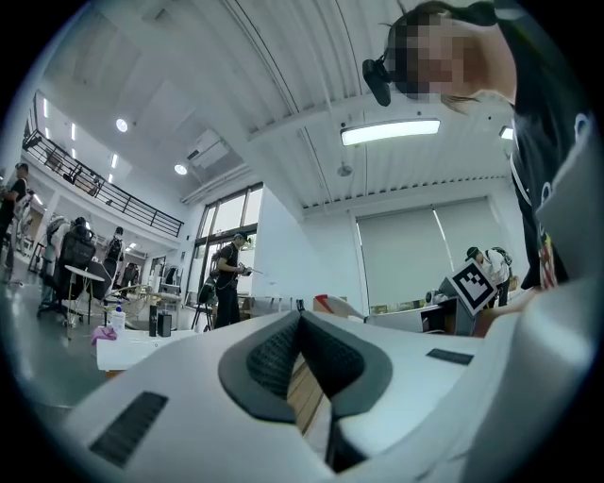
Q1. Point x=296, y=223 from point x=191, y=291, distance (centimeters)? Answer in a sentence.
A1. The distance from point x=296, y=223 to point x=191, y=291 is 470cm.

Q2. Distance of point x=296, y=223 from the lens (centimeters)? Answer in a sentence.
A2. In camera coordinates, point x=296, y=223 has a depth of 325cm.

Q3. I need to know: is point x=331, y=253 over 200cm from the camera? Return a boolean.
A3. true

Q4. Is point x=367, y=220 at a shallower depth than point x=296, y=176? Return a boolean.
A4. false

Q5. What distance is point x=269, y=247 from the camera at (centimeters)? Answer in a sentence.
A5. The distance between the lens and point x=269, y=247 is 328cm.

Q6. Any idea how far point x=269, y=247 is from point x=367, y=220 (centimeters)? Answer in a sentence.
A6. A string stretched from point x=269, y=247 to point x=367, y=220 would measure 227cm.

